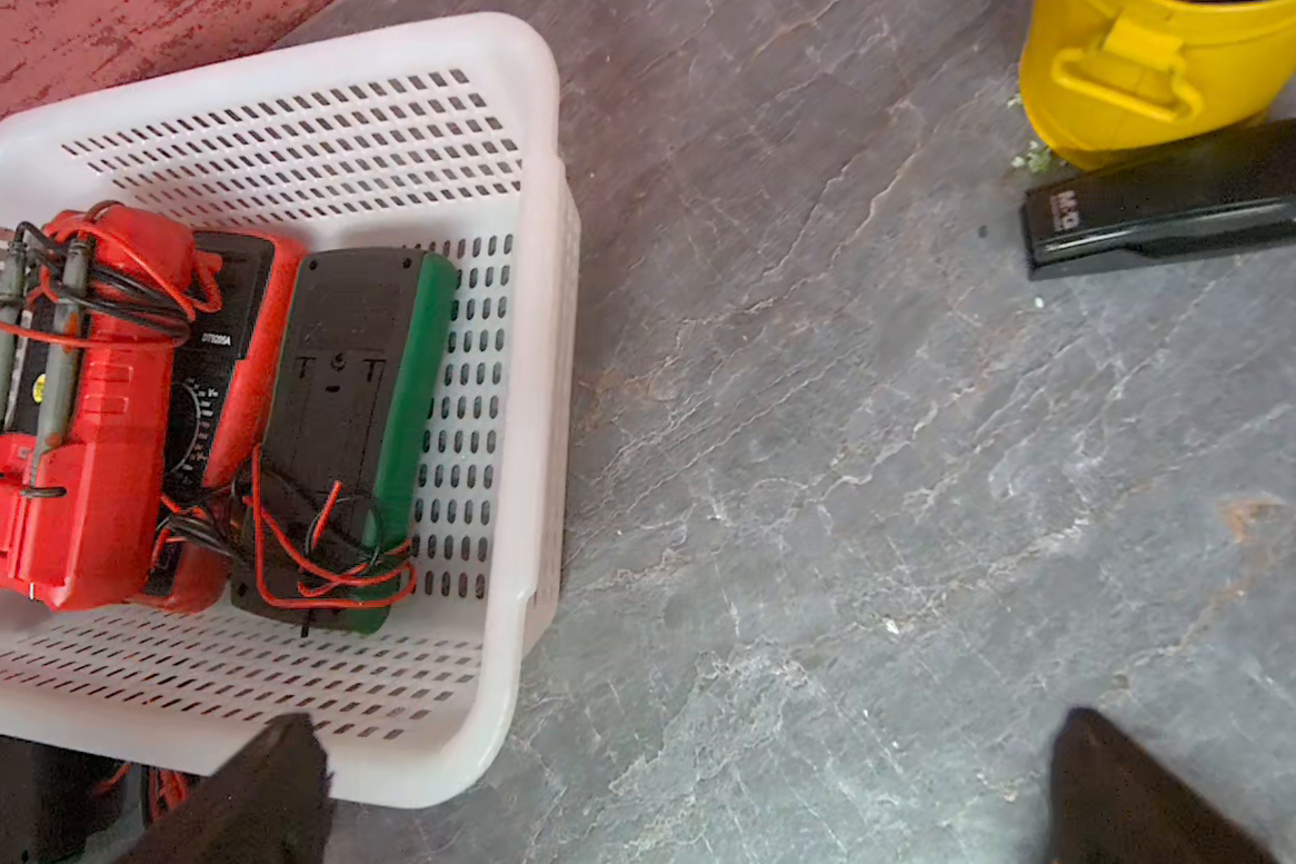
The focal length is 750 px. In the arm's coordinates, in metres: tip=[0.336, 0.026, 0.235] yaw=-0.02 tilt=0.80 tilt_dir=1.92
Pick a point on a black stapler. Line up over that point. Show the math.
Black stapler: pixel (1248, 187)
Where the gripper would land: (877, 622)
Gap right in the image ≈ 0.133 m
Gap up in the image ≈ 0.135 m
Image right, in the arm's axes = (cos(yaw), sin(yaw)) = (cos(-0.02), sin(-0.02)) = (1.000, -0.020)
Image up, in the arm's axes = (-sin(yaw), cos(yaw)) = (0.020, 1.000)
Move = gap right × image right + gap up × image up = 0.133 × (1.000, -0.020) + 0.135 × (0.020, 1.000) = (0.136, 0.132) m
Goal = tip + move = (0.336, 0.026) + (0.136, 0.132) = (0.472, 0.158) m
Length of the move = √(0.136² + 0.132²) = 0.190 m
Lined up before moving (within 0.02 m)? 0.190 ≥ 0.02, so no
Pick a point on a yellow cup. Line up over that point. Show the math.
Yellow cup: pixel (1145, 71)
Where the gripper would land: (877, 622)
Gap right in the image ≈ 0.099 m
Gap up in the image ≈ 0.157 m
Image right, in the arm's axes = (cos(yaw), sin(yaw)) = (cos(-0.02), sin(-0.02)) = (1.000, -0.020)
Image up, in the arm's axes = (-sin(yaw), cos(yaw)) = (0.020, 1.000)
Move = gap right × image right + gap up × image up = 0.099 × (1.000, -0.020) + 0.157 × (0.020, 1.000) = (0.102, 0.155) m
Goal = tip + move = (0.336, 0.026) + (0.102, 0.155) = (0.438, 0.181) m
Length of the move = √(0.102² + 0.155²) = 0.186 m
Lined up before moving (within 0.02 m)? 0.186 ≥ 0.02, so no
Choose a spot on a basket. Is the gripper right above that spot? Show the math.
Basket: pixel (381, 136)
Where the gripper would land: (877, 622)
Gap right in the image ≈ -0.208 m
Gap up in the image ≈ 0.199 m
Image right, in the arm's axes = (cos(yaw), sin(yaw)) = (cos(-0.02), sin(-0.02)) = (1.000, -0.020)
Image up, in the arm's axes = (-sin(yaw), cos(yaw)) = (0.020, 1.000)
Move = gap right × image right + gap up × image up = -0.208 × (1.000, -0.020) + 0.199 × (0.020, 1.000) = (-0.204, 0.203) m
Goal = tip + move = (0.336, 0.026) + (-0.204, 0.203) = (0.132, 0.229) m
Length of the move = √((-0.204)² + 0.203²) = 0.288 m
Lined up (within 0.02 m)? 0.288 ≥ 0.02, so no
